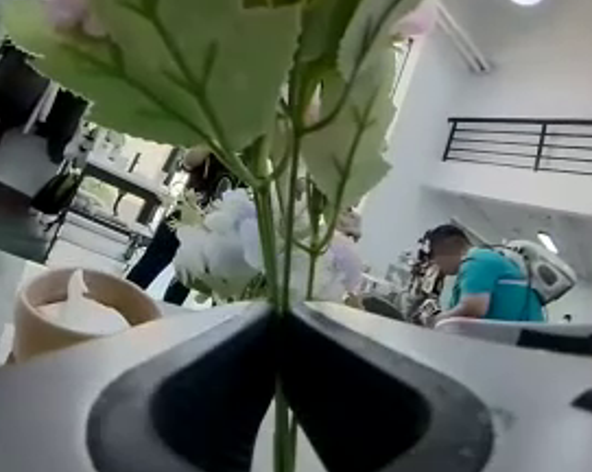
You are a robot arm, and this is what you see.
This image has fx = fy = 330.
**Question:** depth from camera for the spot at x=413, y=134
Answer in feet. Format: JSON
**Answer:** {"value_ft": 16.5}

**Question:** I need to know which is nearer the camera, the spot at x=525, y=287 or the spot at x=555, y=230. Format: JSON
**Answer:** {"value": "spot at x=525, y=287"}

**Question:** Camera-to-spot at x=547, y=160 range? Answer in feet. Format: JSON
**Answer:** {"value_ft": 13.7}

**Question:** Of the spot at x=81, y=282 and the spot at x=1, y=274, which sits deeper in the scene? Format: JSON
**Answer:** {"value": "spot at x=1, y=274"}

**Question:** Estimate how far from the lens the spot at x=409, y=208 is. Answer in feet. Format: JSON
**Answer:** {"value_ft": 17.7}

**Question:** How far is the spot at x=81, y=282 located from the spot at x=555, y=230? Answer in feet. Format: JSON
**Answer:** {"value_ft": 20.6}

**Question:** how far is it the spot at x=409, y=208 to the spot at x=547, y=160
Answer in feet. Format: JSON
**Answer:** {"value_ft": 7.4}

